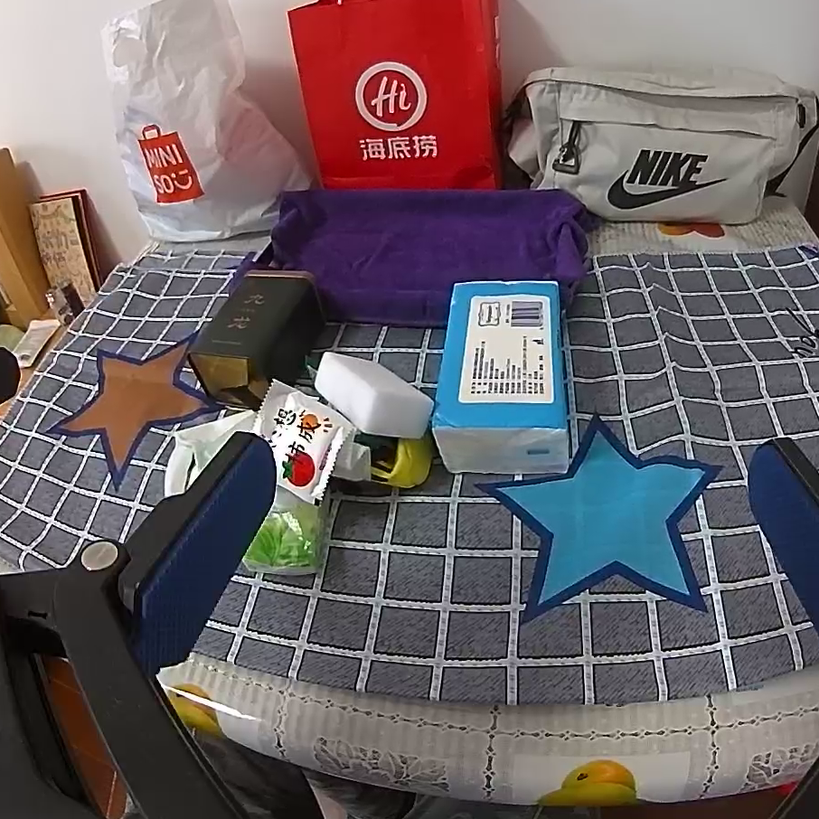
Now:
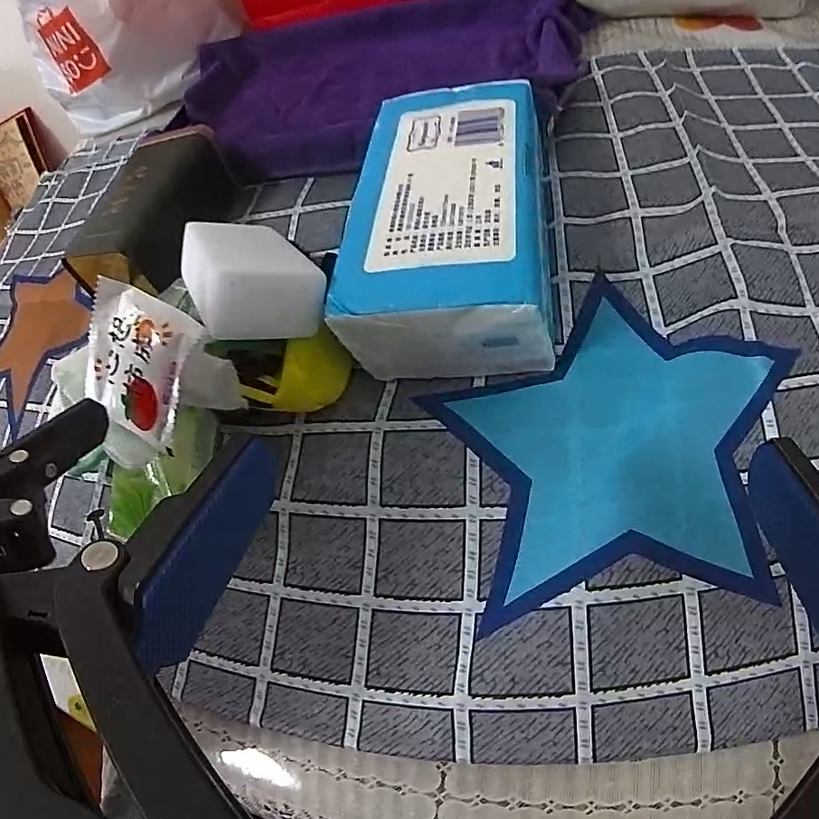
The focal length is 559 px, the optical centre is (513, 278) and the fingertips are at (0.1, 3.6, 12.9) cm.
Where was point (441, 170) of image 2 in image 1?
[503, 341]
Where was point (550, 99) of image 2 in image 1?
[566, 293]
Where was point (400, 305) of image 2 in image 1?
[481, 424]
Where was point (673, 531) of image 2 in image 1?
[641, 565]
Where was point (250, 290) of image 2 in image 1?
[391, 405]
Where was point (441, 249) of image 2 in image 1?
[507, 392]
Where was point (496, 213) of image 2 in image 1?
[541, 374]
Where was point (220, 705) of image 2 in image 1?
[331, 678]
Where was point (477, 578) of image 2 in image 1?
[519, 591]
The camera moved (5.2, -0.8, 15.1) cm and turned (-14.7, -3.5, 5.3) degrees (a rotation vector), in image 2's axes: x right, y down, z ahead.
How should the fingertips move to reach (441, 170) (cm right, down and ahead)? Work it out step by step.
In image 1: (503, 341)
Lens distortion: small
Corrected for the turn = (503, 341) rotated by (14.7, 3.5, -5.3) degrees = (537, 196)
Parallax in x = 537 − 441 = 96 px
Pixels from centre = 537 − 513 = 24 px
Depth = (focal length × move right − pixels from centre × move ahead) / parallax = (559 × 5.2 − 24 × 15.1) / 96 = (2906.8 − 362.4) / 96 = 2544.4 / 96 = 26.5 cm
Right of the camera ≈ -3.5 cm
Down from the camera ≈ -5.3 cm
From the fingertips = (right, down, depth) − fingertips = (-3.5, -5.3, 26.5) − (0.1, 3.6, 12.9) = (-3.6, -8.9, 13.6) cm
Between the fingers? no
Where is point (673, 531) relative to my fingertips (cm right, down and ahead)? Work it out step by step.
In image 1: (641, 565)
Lens distortion: too large to triangulate
Depth by eye ≈ 19.1 cm
Right of the camera ≈ 6.1 cm
Down from the camera ≈ 9.6 cm
From the fingertips = (right, down, depth) − fingertips = (6.1, 9.6, 19.1) − (0.1, 3.6, 12.9) = (6.0, 6.0, 6.2) cm
Between the fingers? no
